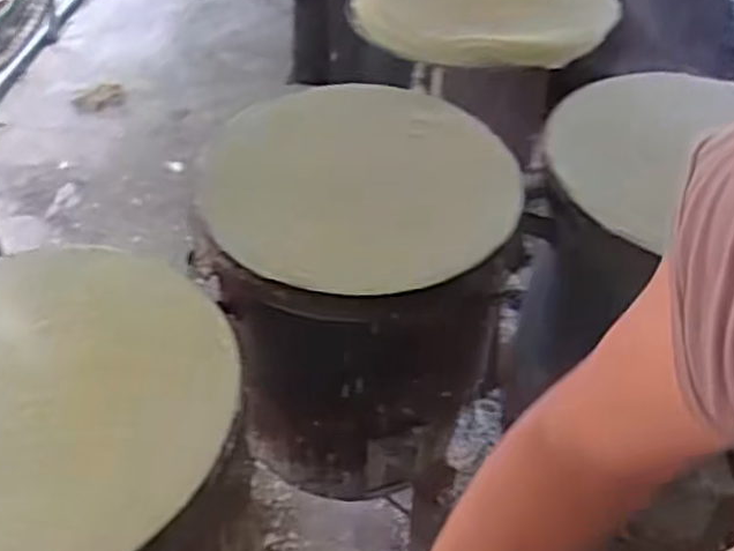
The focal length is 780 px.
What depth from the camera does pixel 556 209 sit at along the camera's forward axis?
3.453ft

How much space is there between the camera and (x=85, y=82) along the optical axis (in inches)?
100.01

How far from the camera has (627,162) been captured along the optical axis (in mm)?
1065

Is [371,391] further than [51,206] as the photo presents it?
No

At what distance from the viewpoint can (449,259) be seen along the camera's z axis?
0.85 meters

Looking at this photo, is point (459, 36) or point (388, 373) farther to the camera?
point (459, 36)

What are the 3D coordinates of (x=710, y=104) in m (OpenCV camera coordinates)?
(0.510, -0.254, 1.157)

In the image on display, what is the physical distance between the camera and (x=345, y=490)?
46.62 inches

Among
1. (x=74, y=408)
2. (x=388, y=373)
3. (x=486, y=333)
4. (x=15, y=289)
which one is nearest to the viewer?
(x=74, y=408)

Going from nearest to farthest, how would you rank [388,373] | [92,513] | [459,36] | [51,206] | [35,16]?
[92,513]
[388,373]
[459,36]
[51,206]
[35,16]

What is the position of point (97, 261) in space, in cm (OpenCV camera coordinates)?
(-29.2, -1.5, 83.4)

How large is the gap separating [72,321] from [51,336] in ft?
0.09

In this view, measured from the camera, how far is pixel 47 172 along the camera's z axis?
2.42m

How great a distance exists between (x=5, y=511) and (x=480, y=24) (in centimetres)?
89.0

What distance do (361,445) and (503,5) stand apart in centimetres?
68.8

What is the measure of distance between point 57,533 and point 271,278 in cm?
33.0

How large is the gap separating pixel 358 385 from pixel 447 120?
370 mm

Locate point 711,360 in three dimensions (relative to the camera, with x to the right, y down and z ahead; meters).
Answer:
(0.129, 0.032, 0.294)

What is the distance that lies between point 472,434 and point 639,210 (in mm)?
779

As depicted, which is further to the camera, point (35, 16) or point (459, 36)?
point (35, 16)

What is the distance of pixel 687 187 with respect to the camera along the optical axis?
0.973 feet

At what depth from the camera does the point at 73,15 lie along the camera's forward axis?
8.516 ft

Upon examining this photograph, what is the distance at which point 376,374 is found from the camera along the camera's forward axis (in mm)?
994
